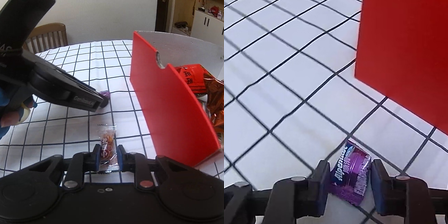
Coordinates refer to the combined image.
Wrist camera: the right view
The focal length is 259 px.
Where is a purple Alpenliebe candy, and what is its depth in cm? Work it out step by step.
Location: (351, 176)
Edges: (335, 165), (366, 181)
Size in pixels = √((366 - 335)² + (181 - 165)²) = 35 px
Actual size ≈ 1.9 cm
Distance from the camera = focal length × actual size / size in pixels = 259 × 1.9 / 35 = 14.1 cm
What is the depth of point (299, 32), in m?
0.25
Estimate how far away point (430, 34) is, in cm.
14.3
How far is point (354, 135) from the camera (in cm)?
18.1
